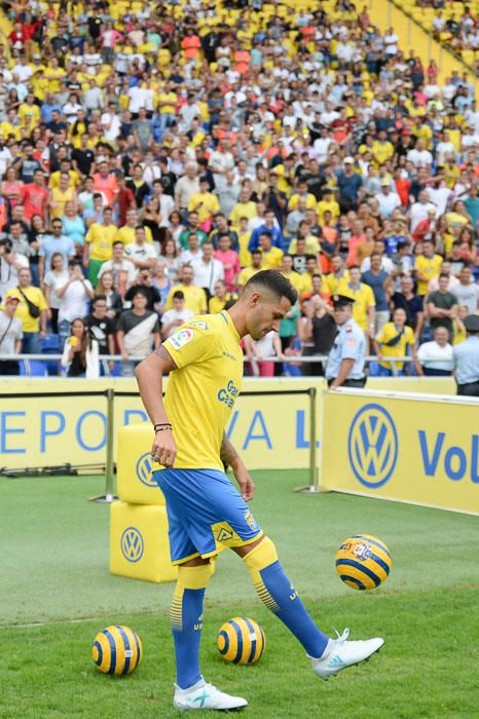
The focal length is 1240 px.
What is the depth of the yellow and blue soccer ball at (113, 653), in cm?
661.3
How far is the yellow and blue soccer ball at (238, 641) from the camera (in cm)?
688.7
